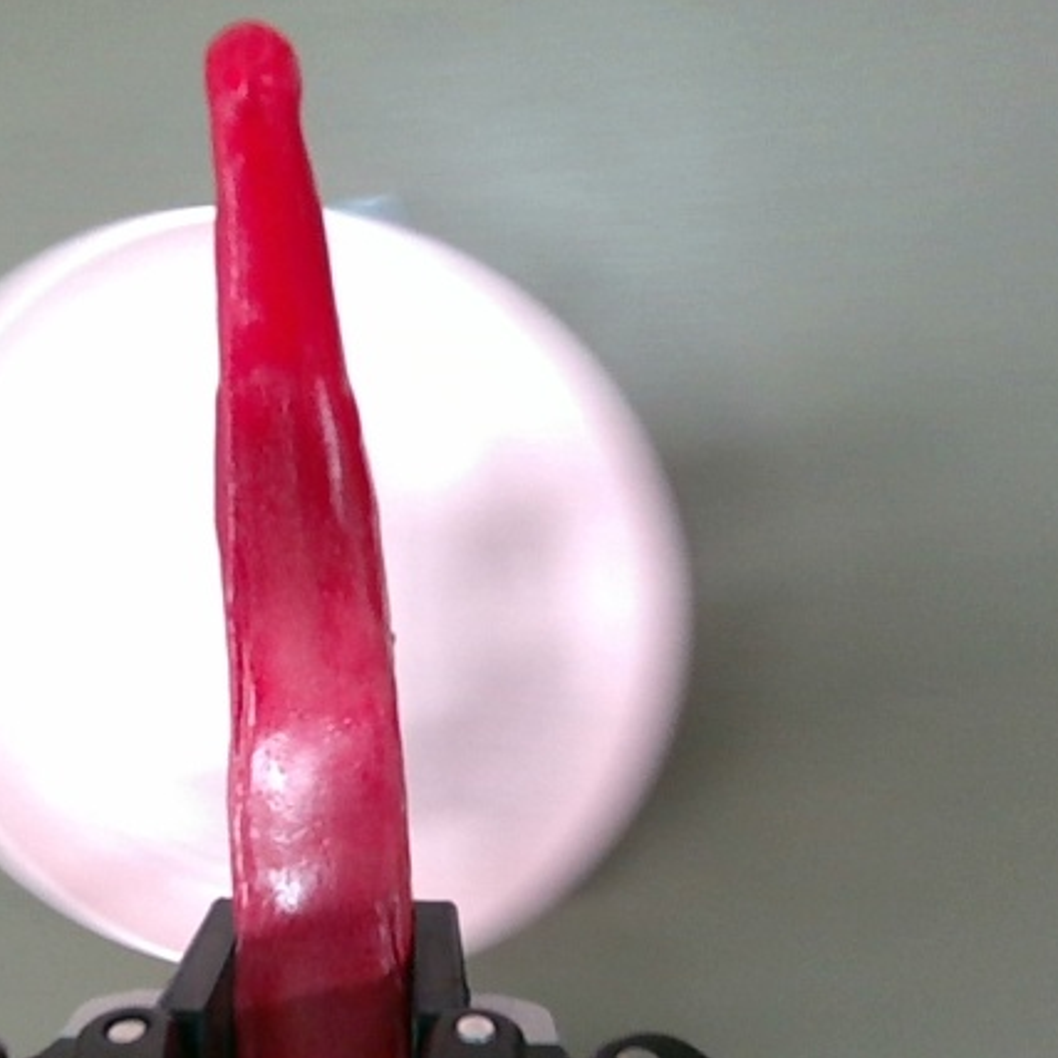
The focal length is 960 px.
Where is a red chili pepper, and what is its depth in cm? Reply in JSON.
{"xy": [323, 910], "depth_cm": 12.5}
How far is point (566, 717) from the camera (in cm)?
24.2
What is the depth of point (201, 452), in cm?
24.2
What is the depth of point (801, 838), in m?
0.26
